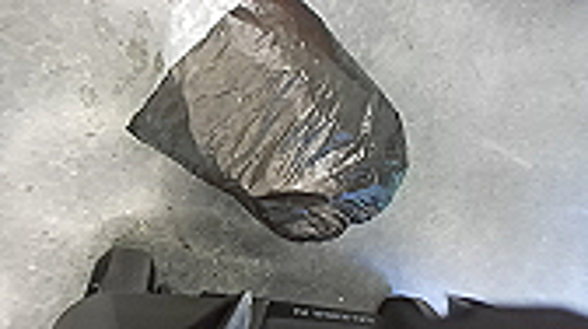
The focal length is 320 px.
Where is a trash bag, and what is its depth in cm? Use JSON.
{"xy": [281, 124], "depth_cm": 34.6}
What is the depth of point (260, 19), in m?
0.32
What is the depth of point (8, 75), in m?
0.42
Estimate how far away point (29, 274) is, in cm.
45.6
